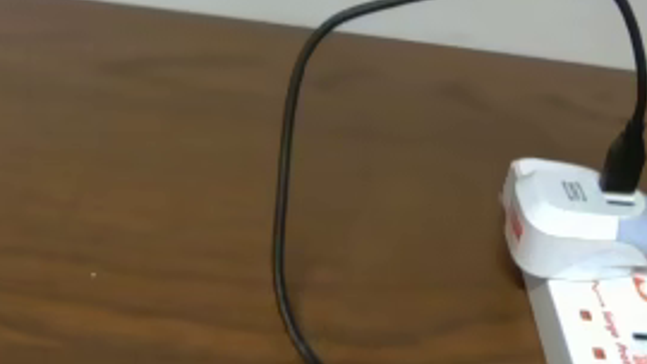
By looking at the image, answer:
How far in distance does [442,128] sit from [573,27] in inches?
7.38

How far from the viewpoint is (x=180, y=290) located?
353 millimetres

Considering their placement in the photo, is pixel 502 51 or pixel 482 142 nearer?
pixel 482 142

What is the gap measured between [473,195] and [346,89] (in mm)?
138

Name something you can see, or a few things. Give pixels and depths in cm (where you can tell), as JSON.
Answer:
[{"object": "cable", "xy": [281, 219]}, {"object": "round white plug", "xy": [573, 211], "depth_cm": 33.1}]

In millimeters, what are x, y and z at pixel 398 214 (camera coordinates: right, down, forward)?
(41, 17, 413)

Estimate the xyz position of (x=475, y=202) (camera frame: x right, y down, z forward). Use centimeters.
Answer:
(8.6, 1.1, 42.7)

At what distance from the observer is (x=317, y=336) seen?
1.099 feet

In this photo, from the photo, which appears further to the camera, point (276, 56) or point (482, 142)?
point (276, 56)

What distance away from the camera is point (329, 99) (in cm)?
51.6

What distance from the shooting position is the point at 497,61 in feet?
1.95

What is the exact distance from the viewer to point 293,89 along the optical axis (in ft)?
1.59

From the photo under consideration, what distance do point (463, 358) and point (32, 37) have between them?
38.6 centimetres

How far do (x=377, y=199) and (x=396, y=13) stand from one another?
23.4 cm

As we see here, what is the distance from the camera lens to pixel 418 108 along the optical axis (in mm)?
516

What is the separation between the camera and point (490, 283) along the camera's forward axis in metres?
0.37

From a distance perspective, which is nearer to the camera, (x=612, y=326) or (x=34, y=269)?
(x=612, y=326)

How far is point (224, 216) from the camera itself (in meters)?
0.40
